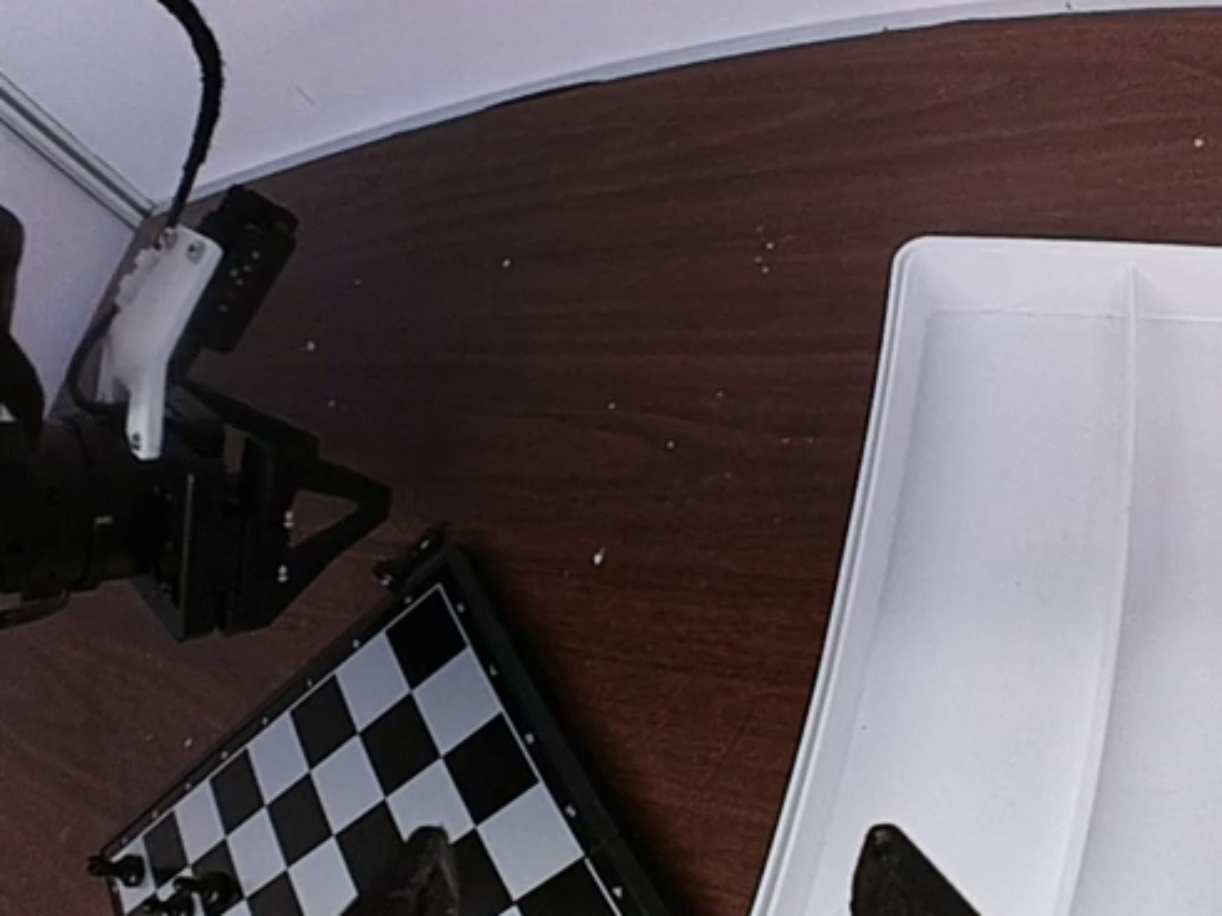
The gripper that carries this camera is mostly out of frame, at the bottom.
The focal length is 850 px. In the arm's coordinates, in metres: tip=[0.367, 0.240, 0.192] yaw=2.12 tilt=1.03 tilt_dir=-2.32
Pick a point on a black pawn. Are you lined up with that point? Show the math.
Black pawn: pixel (123, 869)
Going straight down, the gripper lands at: (894, 869)
Gap right in the picture ≈ -0.358 m
Gap up in the picture ≈ -0.018 m
Picture right, in the arm's axes = (cos(yaw), sin(yaw)) = (cos(2.12), sin(2.12)) = (-0.522, 0.853)
Picture up, in the arm's axes = (-sin(yaw), cos(yaw)) = (-0.853, -0.522)
Move = gap right * picture right + gap up * picture up = -0.358 * (-0.522, 0.853) + (-0.018) * (-0.853, -0.522) = (0.202, -0.296) m
New position = tip + move = (0.367, 0.240) + (0.202, -0.296) = (0.569, -0.056) m
Length of the move = sqrt(0.202^2 + (-0.296)^2) = 0.358 m
Lined up (within 0.02 m)? 0.358 >= 0.02, so no
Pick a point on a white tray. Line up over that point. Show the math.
White tray: pixel (1118, 675)
Going straight down, the gripper lands at: (894, 869)
Gap right in the picture ≈ 0.078 m
Gap up in the picture ≈ 0.049 m
Picture right, in the arm's axes = (cos(yaw), sin(yaw)) = (cos(2.12), sin(2.12)) = (-0.522, 0.853)
Picture up, in the arm's axes = (-sin(yaw), cos(yaw)) = (-0.853, -0.522)
Move = gap right * picture right + gap up * picture up = 0.078 * (-0.522, 0.853) + 0.049 * (-0.853, -0.522) = (-0.083, 0.041) m
New position = tip + move = (0.367, 0.240) + (-0.083, 0.041) = (0.284, 0.281) m
Length of the move = sqrt((-0.083)^2 + 0.041^2) = 0.093 m
Lined up already (within 0.02 m)? 0.093 >= 0.02, so no
